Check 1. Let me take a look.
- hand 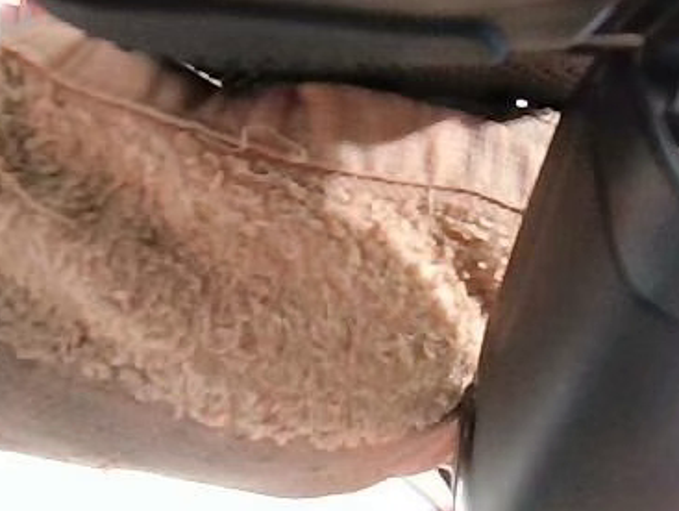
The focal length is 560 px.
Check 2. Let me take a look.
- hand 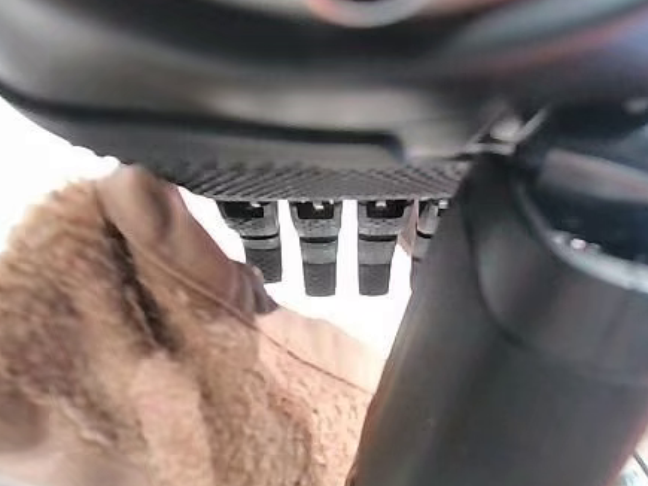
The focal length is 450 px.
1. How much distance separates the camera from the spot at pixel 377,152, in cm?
6.8
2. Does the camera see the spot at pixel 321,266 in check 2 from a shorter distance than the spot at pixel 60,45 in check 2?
No
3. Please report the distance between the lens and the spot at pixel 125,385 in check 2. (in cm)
10.6
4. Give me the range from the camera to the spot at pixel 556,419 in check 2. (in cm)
5.7
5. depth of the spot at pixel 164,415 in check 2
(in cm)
10.5
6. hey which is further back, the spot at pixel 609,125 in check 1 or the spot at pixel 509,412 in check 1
spot at pixel 509,412 in check 1
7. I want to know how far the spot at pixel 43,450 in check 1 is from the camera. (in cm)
11.9
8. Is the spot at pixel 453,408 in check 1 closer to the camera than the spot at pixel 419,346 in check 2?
No
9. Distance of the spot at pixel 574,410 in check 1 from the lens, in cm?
7.1
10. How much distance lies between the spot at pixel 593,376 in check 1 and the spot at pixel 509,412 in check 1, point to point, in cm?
1.7
